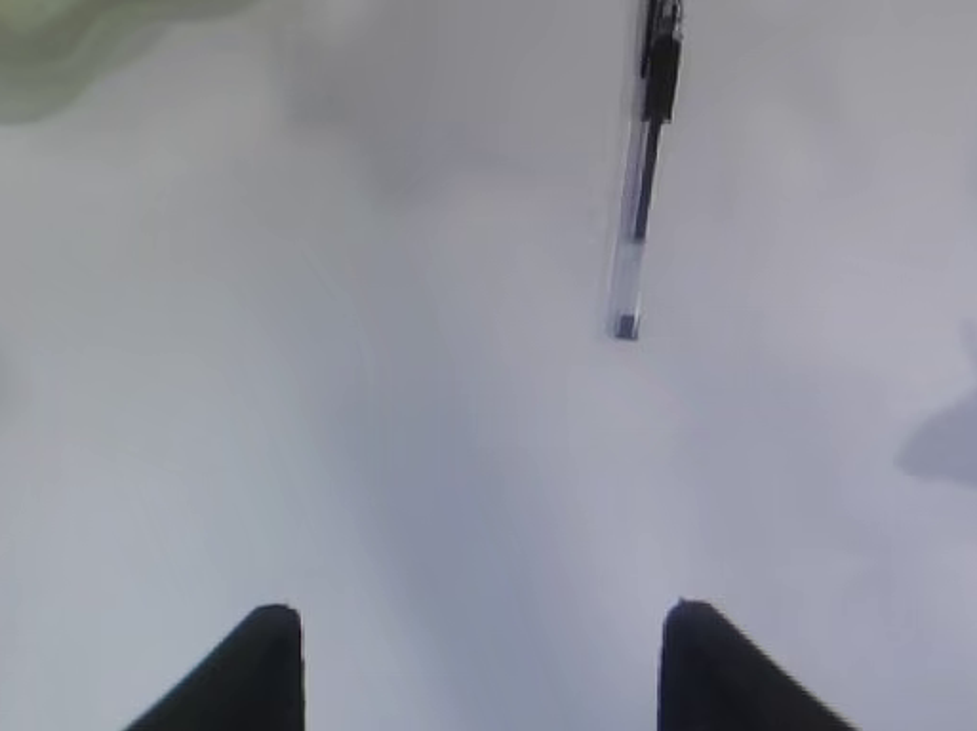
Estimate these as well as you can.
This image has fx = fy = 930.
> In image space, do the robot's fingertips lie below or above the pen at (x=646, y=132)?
Below.
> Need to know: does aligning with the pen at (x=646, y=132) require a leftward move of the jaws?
No.
